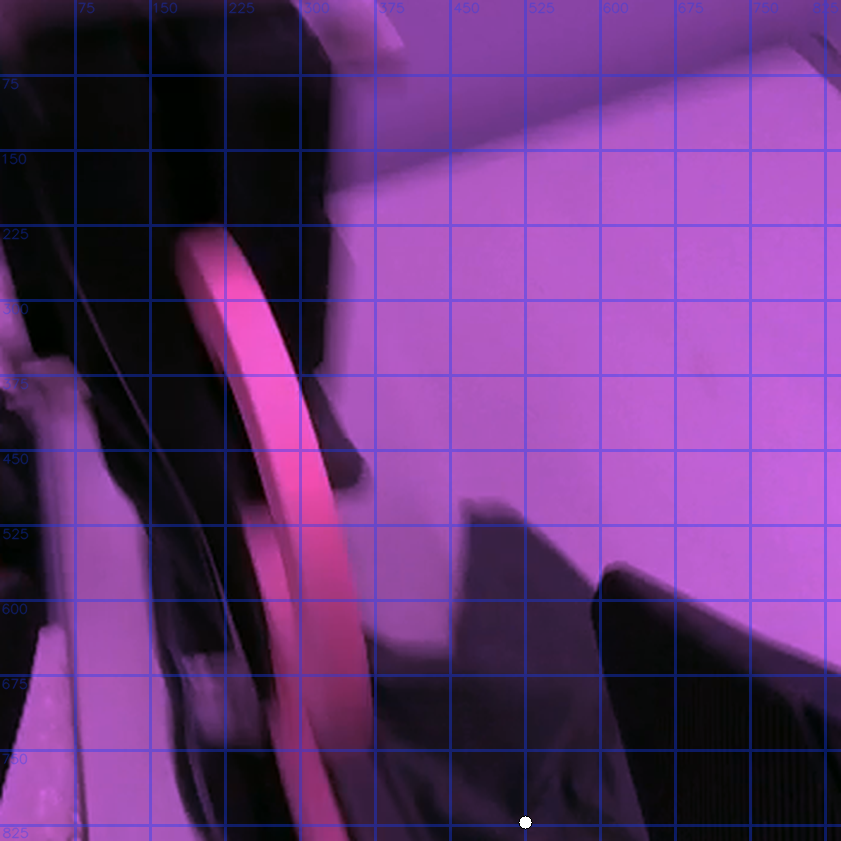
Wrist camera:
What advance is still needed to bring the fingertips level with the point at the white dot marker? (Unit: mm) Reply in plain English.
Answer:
About 75 millimetres, forward only.
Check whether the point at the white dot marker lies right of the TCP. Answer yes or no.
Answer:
Yes
